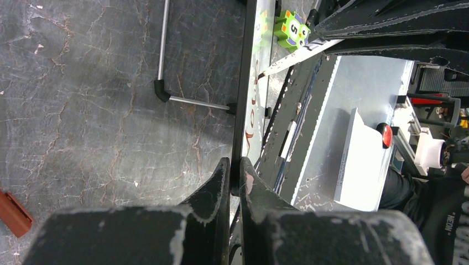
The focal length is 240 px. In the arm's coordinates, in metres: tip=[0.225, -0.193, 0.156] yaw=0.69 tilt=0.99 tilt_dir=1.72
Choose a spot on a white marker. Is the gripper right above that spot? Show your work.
White marker: pixel (318, 45)
Spot straight below the gripper: (152, 141)
Gap right in the image ≈ 0.073 m
Gap up in the image ≈ 0.082 m
Image right, in the arm's axes = (cos(yaw), sin(yaw)) = (cos(0.69), sin(0.69)) = (0.771, 0.637)
Image up, in the arm's axes = (-sin(yaw), cos(yaw)) = (-0.637, 0.771)
Move = gap right × image right + gap up × image up = 0.073 × (0.771, 0.637) + 0.082 × (-0.637, 0.771) = (0.004, 0.110) m
Target = tip + move = (0.225, -0.193) + (0.004, 0.110) = (0.229, -0.083) m
Distance to move = √(0.004² + 0.110²) = 0.110 m
Lined up (within 0.02 m)? 0.110 ≥ 0.02, so no
